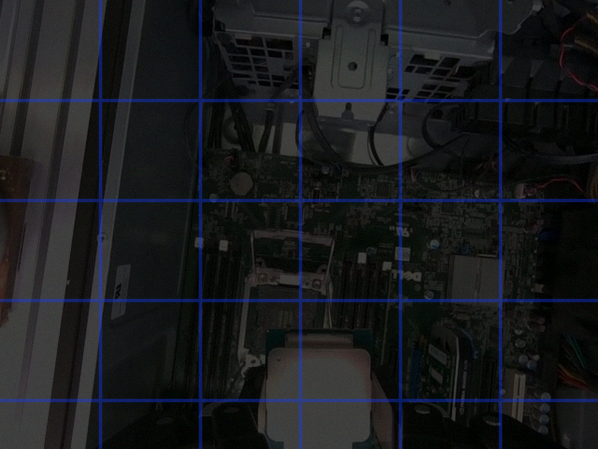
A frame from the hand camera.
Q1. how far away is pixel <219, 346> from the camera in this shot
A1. roughly 0.317 metres

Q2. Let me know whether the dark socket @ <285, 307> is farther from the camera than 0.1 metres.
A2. yes

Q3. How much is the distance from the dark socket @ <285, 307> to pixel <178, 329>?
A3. roughly 0.095 metres

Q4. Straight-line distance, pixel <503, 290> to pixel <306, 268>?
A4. roughly 0.170 metres

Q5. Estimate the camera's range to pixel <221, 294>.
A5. roughly 0.318 metres

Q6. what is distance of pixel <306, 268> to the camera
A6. roughly 0.321 metres

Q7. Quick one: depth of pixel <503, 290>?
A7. roughly 0.316 metres

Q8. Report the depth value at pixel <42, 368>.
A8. roughly 0.340 metres

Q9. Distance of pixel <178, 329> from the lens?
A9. roughly 0.320 metres

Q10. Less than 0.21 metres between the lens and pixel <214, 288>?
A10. no

